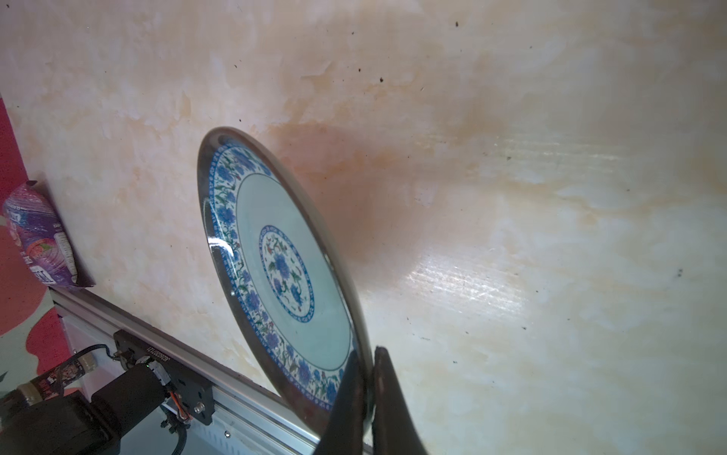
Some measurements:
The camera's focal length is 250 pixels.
Let me check the distance from pixel 108,429 to pixel 208,52. [cm] -> 40.0 centimetres
How far does the camera sit from pixel 429,159 in cm? -> 15.6 centimetres
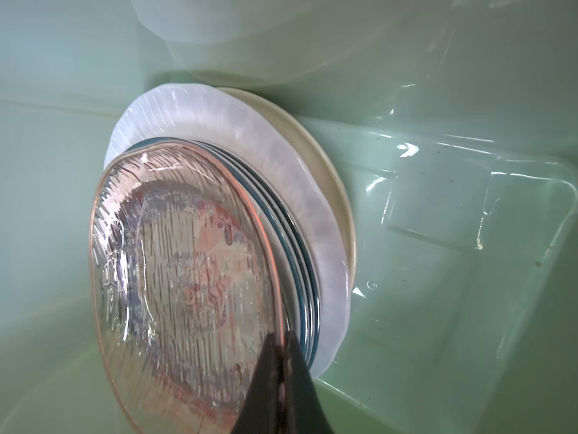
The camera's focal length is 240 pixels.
Let me check the distance from pixel 300,405 to pixel 349,153. [cm] -> 14.8 centimetres
How far does the camera sit from pixel 300,405 in cm? -> 6.5 centimetres
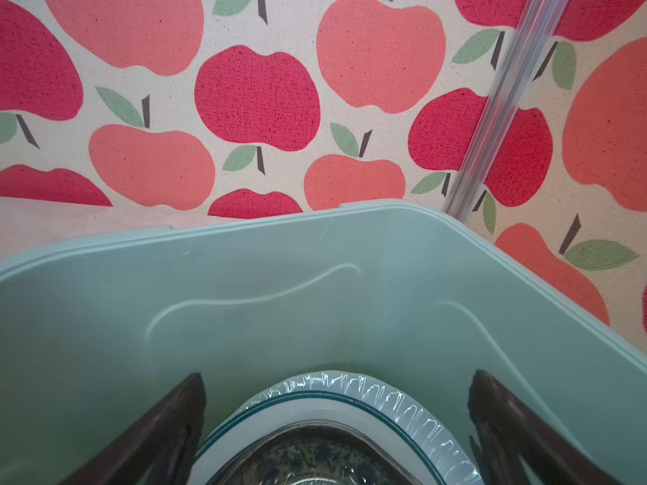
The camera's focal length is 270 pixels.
Let me check the distance from pixel 229,462 to pixel 499,463. [cm] -> 15.9 centimetres
How far does the camera sit from pixel 164,447 in cm? -> 8.2 centimetres
